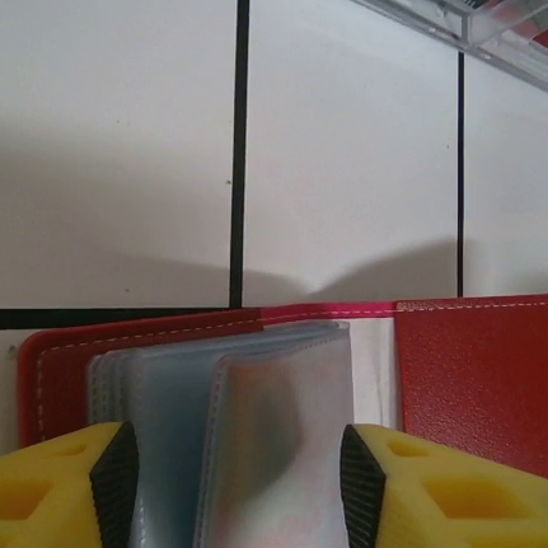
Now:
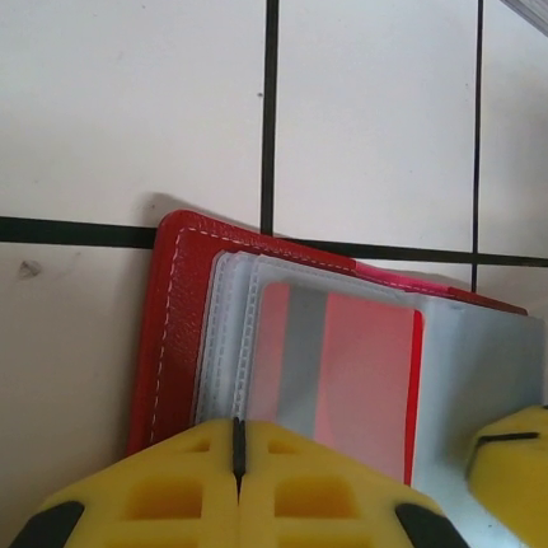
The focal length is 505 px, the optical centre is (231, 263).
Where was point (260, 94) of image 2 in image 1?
[228, 181]
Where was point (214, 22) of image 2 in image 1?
[184, 124]
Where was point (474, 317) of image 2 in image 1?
hidden
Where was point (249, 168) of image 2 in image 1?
[219, 248]
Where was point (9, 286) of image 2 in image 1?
[0, 366]
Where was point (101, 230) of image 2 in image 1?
[80, 314]
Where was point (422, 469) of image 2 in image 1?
hidden
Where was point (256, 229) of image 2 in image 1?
[225, 301]
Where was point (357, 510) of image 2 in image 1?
on the gripper
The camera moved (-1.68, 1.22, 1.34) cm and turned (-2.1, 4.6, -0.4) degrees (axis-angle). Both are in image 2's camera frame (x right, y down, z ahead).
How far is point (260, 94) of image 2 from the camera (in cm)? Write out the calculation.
Same point in image 1: (228, 181)
Lens distortion: small
Corrected for the turn = (228, 181) rotated by (2.1, -4.6, 0.4) degrees = (188, 161)
Disparity in x = 188 - 260 = -72 px
Pixels from centre = 188 - 231 = -43 px
Depth = (focal length * move right - pixels from centre * move ahead) / disparity = (505 * (-1.68) - (-43) * 1.34) / (-72) = (-848.4 - (-57.62)) / (-72) = -790.78 / (-72) = 11.0 cm
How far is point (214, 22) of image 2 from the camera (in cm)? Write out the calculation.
Same point in image 1: (184, 124)
Lens distortion: small
Corrected for the turn = (184, 124) rotated by (2.1, -4.6, 0.4) degrees = (143, 102)
Disparity in y = 102 - 22 = 80 px
Pixels from centre = 102 - 263 = -161 px
Depth = (focal length * move down - pixels from centre * move ahead) / disparity = (505 * 1.22 - (-161) * 1.34) / 80 = (616.1 - (-215.74)) / 80 = 831.84 / 80 = 10.4 cm
